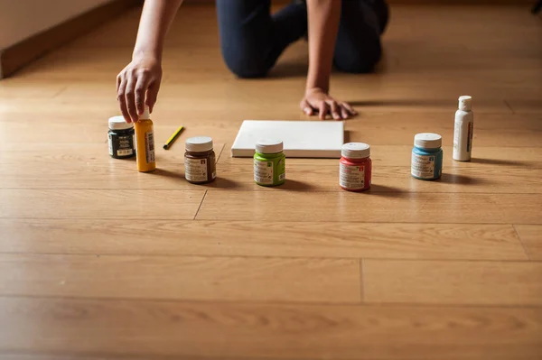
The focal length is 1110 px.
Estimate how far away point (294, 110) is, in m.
1.997
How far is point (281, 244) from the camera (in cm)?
139.7
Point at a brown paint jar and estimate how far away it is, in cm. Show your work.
Position in the image: (200, 161)
Opposite edges: (199, 136), (200, 183)
Span in pixels = √((200 − 199)² + (183 − 136)²) = 47 px
True span ≈ 6.7 cm
Distance = focal length × true span / span in pixels = 1110 × 6.7 / 47 = 158.2 cm
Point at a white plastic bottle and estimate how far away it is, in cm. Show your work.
Position in the image: (463, 130)
Opposite edges: (462, 161), (465, 96)
Span in pixels = √((465 − 462)² + (161 − 96)²) = 65 px
True span ≈ 9.7 cm
Distance = focal length × true span / span in pixels = 1110 × 9.7 / 65 = 165.6 cm
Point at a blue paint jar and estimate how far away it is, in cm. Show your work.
Position in the image: (426, 156)
Opposite edges: (425, 179), (428, 133)
Span in pixels = √((428 − 425)² + (179 − 133)²) = 46 px
True span ≈ 6.6 cm
Distance = focal length × true span / span in pixels = 1110 × 6.6 / 46 = 159.3 cm
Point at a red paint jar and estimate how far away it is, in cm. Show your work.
Position in the image: (355, 167)
Opposite edges: (354, 190), (356, 143)
Span in pixels = √((356 − 354)² + (190 − 143)²) = 47 px
True span ≈ 6.7 cm
Distance = focal length × true span / span in pixels = 1110 × 6.7 / 47 = 158.2 cm
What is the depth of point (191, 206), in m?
1.517
